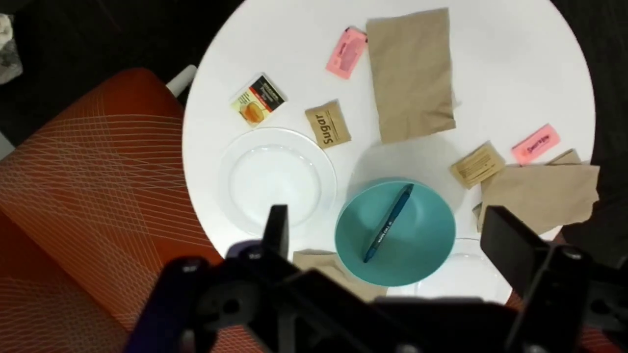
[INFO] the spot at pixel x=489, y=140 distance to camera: 52 cm.
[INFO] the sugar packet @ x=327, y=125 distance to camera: 51 cm.
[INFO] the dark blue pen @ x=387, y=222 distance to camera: 54 cm.
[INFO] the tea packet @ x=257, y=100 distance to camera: 50 cm.
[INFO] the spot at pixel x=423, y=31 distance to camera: 46 cm.
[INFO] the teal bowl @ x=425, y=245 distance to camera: 54 cm.
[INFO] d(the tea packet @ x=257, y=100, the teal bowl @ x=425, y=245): 33 cm.
